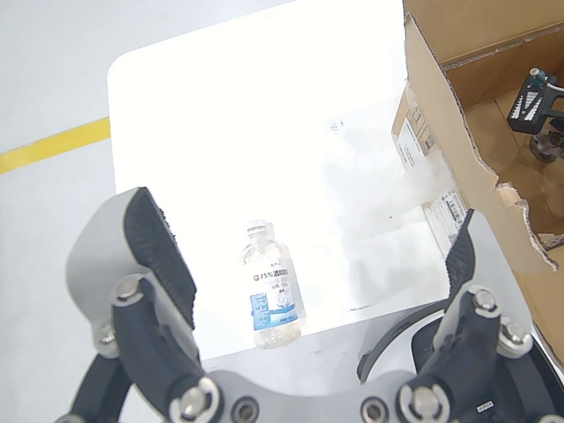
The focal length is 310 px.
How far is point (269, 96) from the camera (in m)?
0.495
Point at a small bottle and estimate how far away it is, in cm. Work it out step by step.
Pixel: (266, 261)
Edge pixels: (262, 219), (281, 345)
Size in pixels = √((281 − 262)² + (345 − 219)²) = 127 px
Actual size ≈ 17.8 cm
Depth = focal length × actual size ÷ size in pixels = 310 × 17.8 ÷ 127 = 43.4 cm
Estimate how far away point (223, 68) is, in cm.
51.0
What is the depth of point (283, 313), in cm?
41.5
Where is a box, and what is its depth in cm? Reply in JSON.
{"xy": [499, 3], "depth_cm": 30.7}
